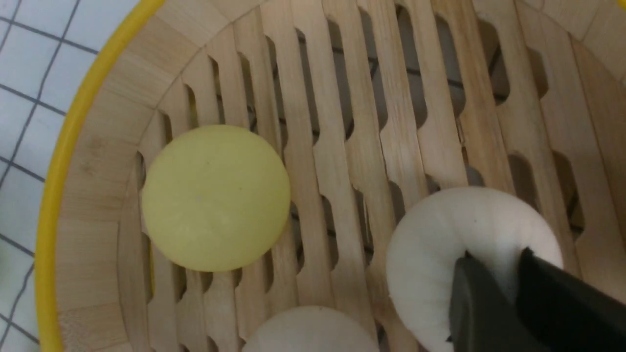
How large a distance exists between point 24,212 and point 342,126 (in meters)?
0.213

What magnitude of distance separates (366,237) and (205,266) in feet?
0.197

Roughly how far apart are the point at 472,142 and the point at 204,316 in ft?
0.411

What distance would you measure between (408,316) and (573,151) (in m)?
0.078

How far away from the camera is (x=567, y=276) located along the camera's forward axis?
9.5cm

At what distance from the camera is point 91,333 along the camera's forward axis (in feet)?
0.575

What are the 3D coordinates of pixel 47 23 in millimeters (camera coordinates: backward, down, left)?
(-286, -104, 177)

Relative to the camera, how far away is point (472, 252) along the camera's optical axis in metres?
0.112

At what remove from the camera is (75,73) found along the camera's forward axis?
27.0 centimetres

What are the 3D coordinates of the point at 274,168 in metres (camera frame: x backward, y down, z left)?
(-0.159, -0.005, 0.017)

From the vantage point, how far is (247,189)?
0.496 ft

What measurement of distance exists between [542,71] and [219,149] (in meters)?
0.114

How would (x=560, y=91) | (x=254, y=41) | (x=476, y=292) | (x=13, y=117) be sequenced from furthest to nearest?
(x=13, y=117) > (x=254, y=41) > (x=560, y=91) > (x=476, y=292)

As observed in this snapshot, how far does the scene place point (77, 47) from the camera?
0.896 feet

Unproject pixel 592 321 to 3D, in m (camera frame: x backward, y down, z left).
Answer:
(-0.082, 0.025, -0.049)

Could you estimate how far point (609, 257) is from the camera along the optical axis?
0.453 ft

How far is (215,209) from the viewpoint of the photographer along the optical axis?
151 mm

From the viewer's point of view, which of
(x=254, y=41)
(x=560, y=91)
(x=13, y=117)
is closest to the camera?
(x=560, y=91)

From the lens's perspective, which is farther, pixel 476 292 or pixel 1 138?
pixel 1 138

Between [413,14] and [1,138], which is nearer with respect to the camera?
[413,14]

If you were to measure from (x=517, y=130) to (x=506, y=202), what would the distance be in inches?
1.85

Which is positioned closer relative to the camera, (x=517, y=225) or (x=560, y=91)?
(x=517, y=225)

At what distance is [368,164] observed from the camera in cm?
16.9
